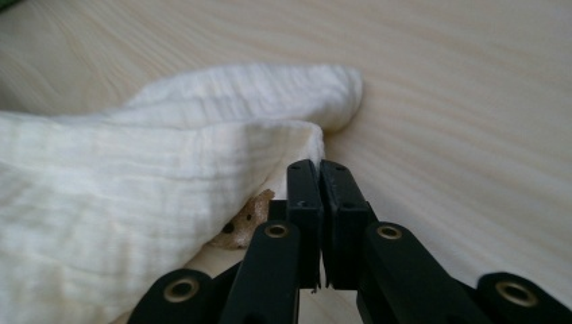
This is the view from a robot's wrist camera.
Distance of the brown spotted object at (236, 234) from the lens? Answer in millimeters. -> 139
